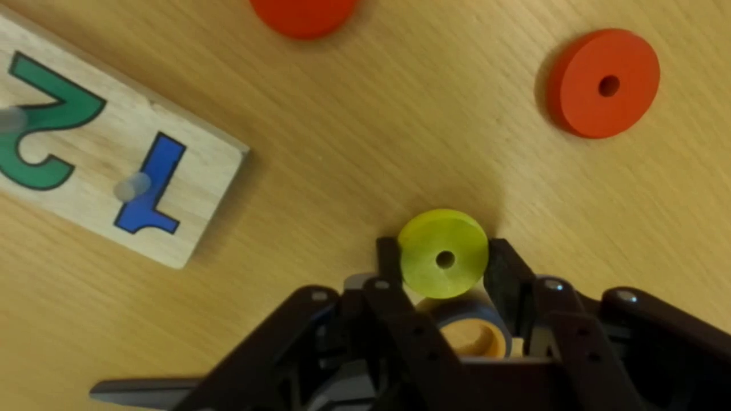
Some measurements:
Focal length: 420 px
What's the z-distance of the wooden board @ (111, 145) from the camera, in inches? 5.5 in
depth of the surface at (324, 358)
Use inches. 4.6 in
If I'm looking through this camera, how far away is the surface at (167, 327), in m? 0.179 m
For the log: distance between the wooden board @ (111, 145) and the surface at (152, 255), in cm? 4.2 cm
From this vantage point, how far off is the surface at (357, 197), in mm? 164 mm
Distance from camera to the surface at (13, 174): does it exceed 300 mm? no
